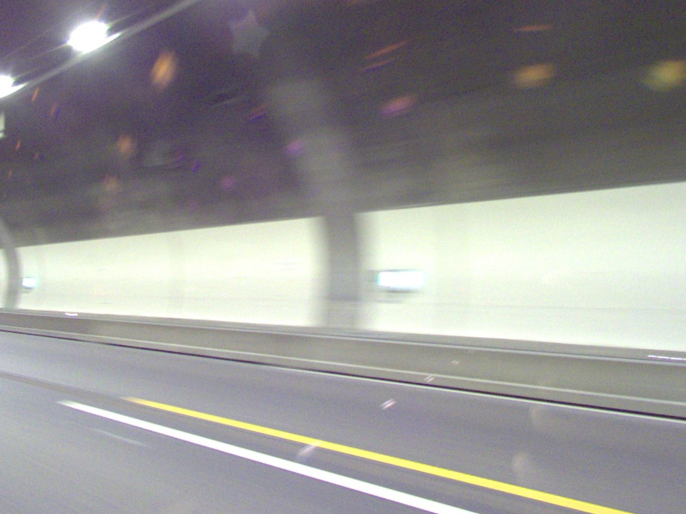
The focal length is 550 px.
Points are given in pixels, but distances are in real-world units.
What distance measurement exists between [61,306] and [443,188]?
17.9 metres

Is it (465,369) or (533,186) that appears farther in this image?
(533,186)

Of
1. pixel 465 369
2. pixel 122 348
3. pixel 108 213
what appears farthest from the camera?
pixel 108 213

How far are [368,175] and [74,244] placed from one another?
14.6 meters

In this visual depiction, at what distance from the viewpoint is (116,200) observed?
62.0ft

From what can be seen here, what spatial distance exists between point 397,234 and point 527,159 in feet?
11.3

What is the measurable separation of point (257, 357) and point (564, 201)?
272 inches

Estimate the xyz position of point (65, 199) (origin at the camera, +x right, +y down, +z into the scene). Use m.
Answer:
(-10.91, -2.25, 20.44)

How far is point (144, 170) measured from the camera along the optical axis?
1721 cm

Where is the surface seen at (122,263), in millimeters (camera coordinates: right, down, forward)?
(-8494, 220, 20274)

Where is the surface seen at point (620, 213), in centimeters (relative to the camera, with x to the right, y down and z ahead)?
(518, -78, 1125)

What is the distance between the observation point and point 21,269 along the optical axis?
25038mm

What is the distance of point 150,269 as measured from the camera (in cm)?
1940

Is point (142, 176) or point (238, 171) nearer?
point (238, 171)

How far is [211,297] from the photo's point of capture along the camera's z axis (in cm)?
1751

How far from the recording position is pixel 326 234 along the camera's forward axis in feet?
49.0

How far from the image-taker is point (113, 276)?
20706 millimetres

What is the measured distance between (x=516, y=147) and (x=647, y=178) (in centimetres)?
230

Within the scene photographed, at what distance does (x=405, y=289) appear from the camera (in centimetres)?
1374

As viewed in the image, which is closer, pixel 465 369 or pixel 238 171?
pixel 465 369

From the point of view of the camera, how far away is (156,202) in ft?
59.1

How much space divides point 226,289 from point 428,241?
6964mm

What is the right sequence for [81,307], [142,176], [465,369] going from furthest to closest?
[81,307], [142,176], [465,369]
